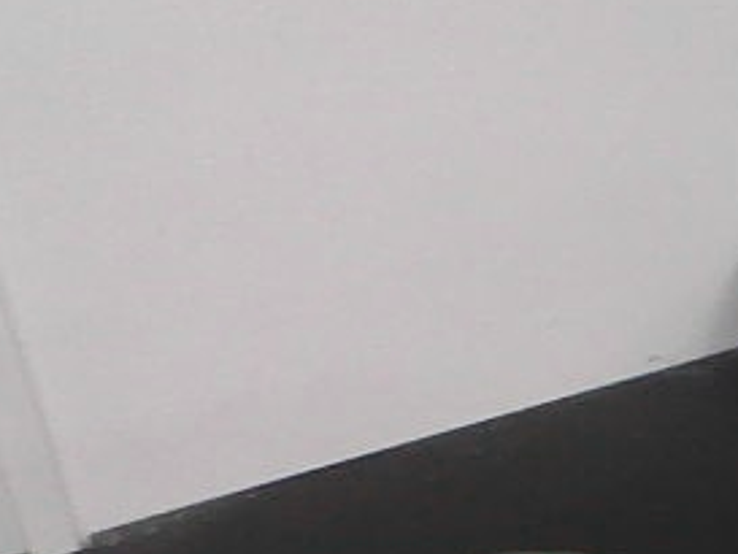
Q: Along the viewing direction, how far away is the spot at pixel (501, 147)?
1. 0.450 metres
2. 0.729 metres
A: 2
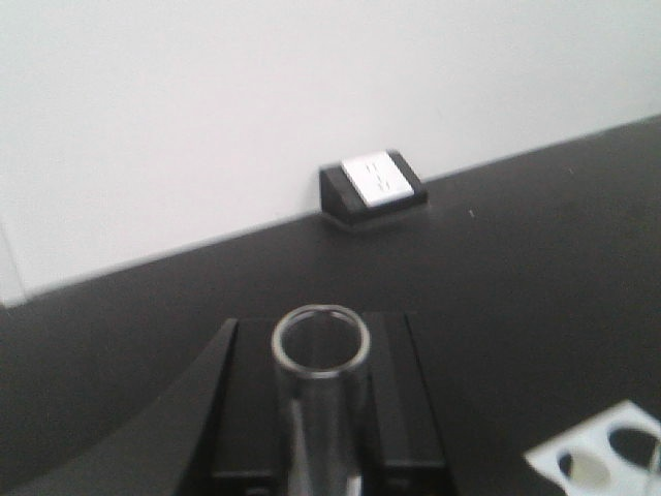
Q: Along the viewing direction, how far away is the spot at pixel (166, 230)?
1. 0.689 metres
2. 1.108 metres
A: 1
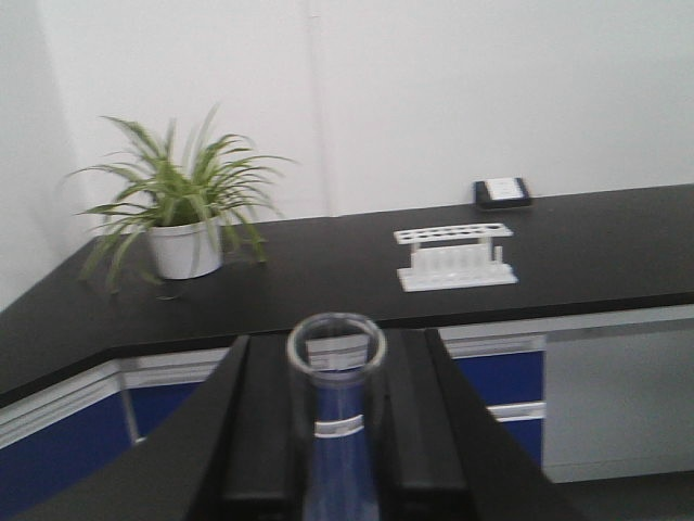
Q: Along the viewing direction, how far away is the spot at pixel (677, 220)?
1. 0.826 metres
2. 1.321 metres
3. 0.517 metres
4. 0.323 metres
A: 2
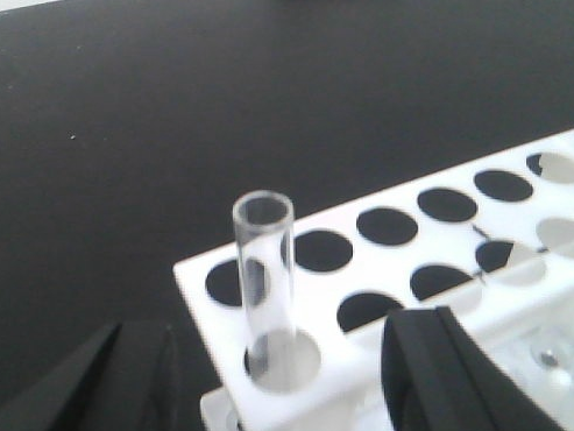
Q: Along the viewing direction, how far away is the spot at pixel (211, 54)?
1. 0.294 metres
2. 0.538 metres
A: 2
